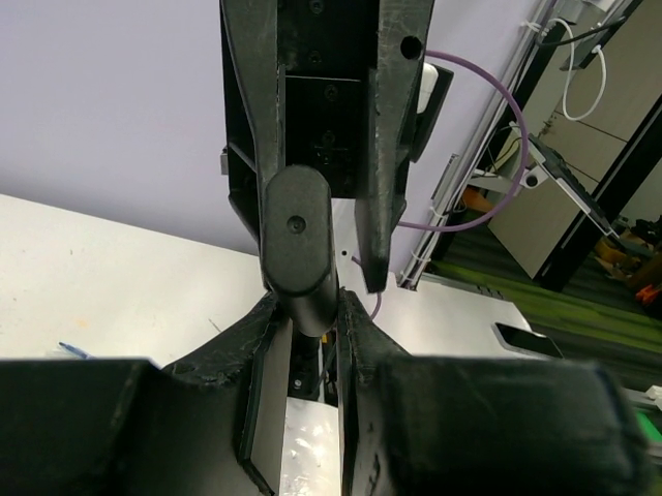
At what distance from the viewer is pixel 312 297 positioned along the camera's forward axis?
8.9 centimetres

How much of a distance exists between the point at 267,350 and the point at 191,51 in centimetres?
72.0

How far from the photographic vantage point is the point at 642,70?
2.686 m

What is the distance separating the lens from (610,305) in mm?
3451

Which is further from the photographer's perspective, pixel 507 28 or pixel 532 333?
pixel 532 333

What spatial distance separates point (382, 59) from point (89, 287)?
0.628 meters

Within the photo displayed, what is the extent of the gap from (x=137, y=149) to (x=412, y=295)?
62.7cm

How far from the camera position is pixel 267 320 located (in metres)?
0.108

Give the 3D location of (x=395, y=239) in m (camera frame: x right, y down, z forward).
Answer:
(0.141, -0.027, 0.890)

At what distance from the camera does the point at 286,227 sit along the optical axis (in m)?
0.083

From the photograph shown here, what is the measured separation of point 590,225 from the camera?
300.4 centimetres

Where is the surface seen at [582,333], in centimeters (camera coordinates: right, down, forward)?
(177.3, 57.5, 283.3)

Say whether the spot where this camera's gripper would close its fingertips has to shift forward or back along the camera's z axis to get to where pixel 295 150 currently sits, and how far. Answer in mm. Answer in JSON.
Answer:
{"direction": "forward", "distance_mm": 24}

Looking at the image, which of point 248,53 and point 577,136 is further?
point 577,136

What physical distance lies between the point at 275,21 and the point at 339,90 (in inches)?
1.48

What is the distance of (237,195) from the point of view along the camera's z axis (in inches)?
6.66

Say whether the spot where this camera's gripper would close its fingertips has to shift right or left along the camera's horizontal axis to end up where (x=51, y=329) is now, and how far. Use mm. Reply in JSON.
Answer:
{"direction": "left", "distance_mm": 365}

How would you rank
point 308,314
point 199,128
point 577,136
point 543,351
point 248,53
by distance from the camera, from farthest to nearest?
point 577,136
point 543,351
point 199,128
point 248,53
point 308,314

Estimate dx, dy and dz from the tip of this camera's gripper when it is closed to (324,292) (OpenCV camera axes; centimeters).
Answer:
(0.5, -0.7, -5.5)

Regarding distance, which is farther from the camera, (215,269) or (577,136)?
(577,136)

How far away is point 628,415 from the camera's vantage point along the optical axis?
0.036 metres

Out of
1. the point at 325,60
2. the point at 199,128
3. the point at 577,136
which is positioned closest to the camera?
the point at 325,60

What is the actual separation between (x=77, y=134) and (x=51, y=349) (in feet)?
1.388

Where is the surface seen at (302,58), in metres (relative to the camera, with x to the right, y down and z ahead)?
(-0.011, -0.075, 0.156)

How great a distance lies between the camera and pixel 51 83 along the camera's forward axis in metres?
0.689

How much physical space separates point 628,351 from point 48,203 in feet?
11.256

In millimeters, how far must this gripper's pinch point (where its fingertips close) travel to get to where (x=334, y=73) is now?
88
